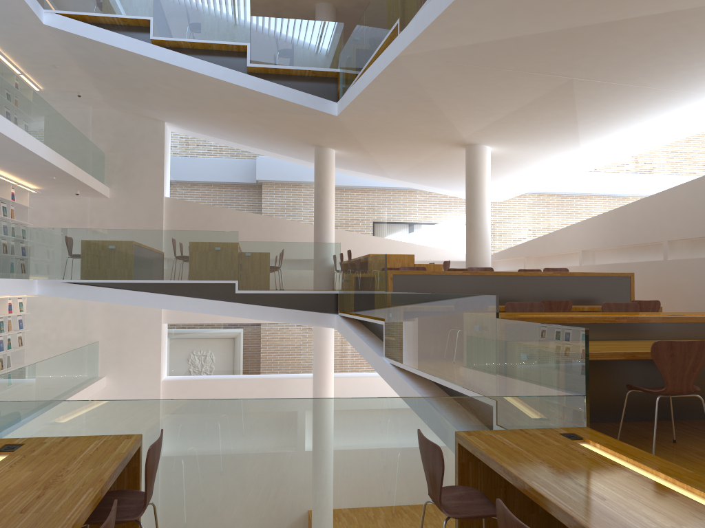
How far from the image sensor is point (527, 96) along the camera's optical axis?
7711 mm

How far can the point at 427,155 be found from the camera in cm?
1169

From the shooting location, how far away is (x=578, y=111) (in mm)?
8037

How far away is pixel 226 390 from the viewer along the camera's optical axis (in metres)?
13.7

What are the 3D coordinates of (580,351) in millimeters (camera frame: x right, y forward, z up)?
(1288, 3445, -495)

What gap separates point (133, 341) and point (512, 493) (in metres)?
11.6

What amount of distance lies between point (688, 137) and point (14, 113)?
9087mm

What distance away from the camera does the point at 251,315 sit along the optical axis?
9.51 meters

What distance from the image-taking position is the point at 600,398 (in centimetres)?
453

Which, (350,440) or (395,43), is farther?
(395,43)

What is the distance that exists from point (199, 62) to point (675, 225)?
7318 millimetres

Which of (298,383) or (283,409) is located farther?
(298,383)

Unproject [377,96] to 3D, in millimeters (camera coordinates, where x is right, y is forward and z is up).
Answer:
(345, 8386, 2303)

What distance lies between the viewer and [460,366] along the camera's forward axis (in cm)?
508

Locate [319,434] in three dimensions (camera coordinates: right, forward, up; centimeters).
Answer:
(-18, 327, -91)

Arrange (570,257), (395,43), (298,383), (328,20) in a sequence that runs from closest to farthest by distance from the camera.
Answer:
(395,43) < (570,257) < (328,20) < (298,383)

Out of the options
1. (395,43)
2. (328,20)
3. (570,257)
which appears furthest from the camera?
(328,20)

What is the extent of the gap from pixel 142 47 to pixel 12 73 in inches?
75.8

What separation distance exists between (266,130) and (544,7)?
7.68 meters

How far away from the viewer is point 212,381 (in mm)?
13694

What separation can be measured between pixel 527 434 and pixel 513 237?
35.2ft

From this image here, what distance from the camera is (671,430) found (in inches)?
168

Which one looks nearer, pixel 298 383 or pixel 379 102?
pixel 379 102
